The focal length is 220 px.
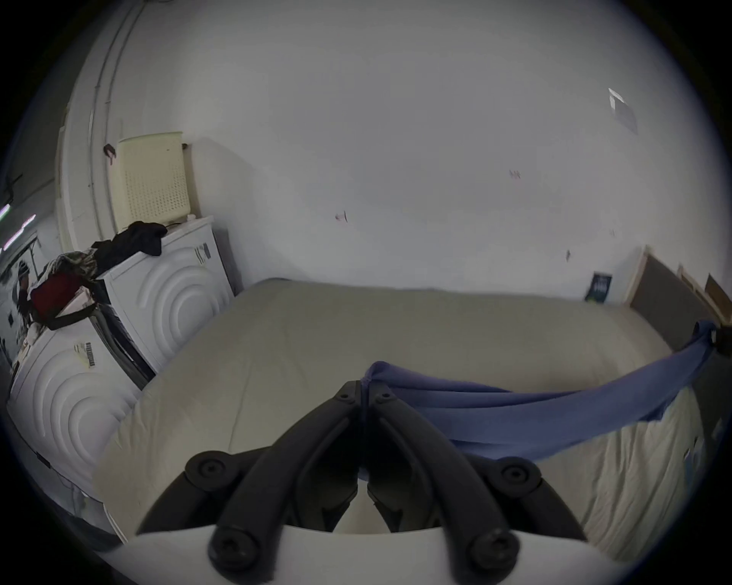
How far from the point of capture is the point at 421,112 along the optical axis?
0.534 metres

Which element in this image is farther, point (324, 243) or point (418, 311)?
point (324, 243)

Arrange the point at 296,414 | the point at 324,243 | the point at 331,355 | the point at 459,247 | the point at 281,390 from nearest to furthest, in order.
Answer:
the point at 296,414, the point at 281,390, the point at 331,355, the point at 459,247, the point at 324,243

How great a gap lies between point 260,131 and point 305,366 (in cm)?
89.6

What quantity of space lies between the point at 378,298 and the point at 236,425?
57.7 centimetres

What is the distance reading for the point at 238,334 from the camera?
0.598 meters

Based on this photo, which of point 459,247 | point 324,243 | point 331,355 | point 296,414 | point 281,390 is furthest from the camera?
point 324,243

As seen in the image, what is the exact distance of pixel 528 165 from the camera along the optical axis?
0.531 meters

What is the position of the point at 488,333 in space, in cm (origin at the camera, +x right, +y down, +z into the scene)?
(35.3, 11.6, 55.8)

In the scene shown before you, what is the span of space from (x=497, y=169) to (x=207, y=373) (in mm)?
1096

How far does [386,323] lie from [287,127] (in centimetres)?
81.0

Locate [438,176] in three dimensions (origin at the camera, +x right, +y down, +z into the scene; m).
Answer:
(0.246, -0.397, 0.642)

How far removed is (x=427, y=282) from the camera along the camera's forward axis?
0.855 meters

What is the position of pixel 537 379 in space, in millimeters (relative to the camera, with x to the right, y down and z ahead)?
(419, 212, 392)

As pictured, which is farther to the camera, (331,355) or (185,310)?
(185,310)

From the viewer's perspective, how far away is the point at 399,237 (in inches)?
30.94

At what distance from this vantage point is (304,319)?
660 mm

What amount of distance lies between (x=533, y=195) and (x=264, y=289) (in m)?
1.119

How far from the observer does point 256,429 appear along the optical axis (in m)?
0.345

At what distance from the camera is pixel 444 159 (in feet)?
1.986

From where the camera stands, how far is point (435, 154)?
603mm

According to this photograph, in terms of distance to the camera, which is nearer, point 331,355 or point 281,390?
point 281,390

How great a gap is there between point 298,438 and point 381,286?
0.859 m
